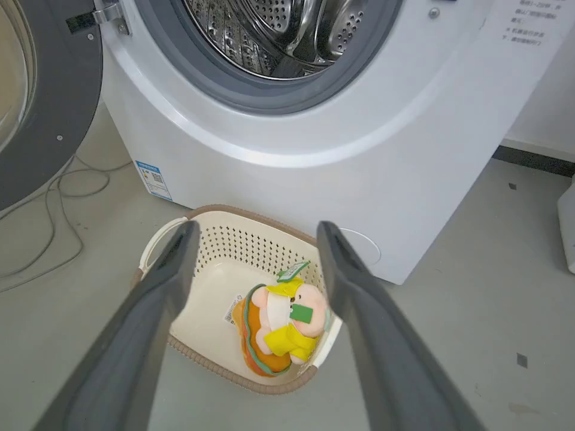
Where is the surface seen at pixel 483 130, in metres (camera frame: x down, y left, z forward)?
(-0.086, -0.197, 0.318)

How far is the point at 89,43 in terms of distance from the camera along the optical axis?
1.213ft

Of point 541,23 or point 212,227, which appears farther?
point 212,227

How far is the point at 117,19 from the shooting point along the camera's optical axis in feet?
1.29

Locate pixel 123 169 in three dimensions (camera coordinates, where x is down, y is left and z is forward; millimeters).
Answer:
(-136, 480, 818)

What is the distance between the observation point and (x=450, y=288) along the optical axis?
60.6cm

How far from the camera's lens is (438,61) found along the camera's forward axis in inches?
11.86

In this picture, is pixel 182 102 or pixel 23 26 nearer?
pixel 23 26

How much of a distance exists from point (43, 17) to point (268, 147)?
1.081 ft

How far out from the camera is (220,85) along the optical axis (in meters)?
0.42

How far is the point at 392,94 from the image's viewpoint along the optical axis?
0.34 m

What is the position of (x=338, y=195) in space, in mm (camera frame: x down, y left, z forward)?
(-31, -75, 459)

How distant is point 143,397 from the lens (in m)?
0.06

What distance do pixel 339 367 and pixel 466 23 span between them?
48.7cm

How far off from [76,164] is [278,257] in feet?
2.40

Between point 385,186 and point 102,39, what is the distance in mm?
472

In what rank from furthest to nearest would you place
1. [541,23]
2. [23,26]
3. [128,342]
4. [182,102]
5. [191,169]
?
[191,169]
[182,102]
[23,26]
[541,23]
[128,342]

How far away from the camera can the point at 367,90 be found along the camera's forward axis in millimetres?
350

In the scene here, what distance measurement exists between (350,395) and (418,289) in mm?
243

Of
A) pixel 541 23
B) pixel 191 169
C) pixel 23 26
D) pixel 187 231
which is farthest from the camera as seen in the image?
pixel 191 169

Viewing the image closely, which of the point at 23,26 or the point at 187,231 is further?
the point at 23,26

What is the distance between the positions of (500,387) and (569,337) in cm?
17.3

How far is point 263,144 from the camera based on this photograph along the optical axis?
1.522 feet
